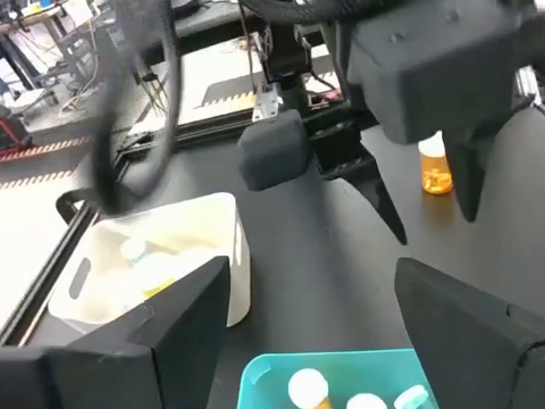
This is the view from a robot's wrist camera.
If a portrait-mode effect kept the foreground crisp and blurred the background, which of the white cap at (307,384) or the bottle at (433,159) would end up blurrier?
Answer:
the bottle
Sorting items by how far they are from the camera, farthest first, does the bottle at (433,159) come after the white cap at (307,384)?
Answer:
no
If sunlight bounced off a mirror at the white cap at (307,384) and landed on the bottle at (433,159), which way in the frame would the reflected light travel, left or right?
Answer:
right
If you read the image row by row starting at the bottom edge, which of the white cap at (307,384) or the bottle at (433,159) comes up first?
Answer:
the white cap
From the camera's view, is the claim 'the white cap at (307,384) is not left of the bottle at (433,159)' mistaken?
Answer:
yes
